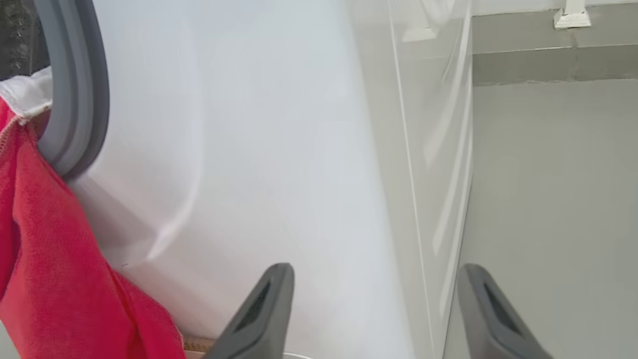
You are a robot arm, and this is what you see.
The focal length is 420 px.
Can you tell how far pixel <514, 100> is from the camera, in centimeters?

80.6

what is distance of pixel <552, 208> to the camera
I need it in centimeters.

56.7

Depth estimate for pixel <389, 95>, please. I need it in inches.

7.7

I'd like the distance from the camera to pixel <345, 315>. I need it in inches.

11.1

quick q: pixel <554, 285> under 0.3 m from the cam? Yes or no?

no

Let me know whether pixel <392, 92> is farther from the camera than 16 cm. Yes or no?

yes

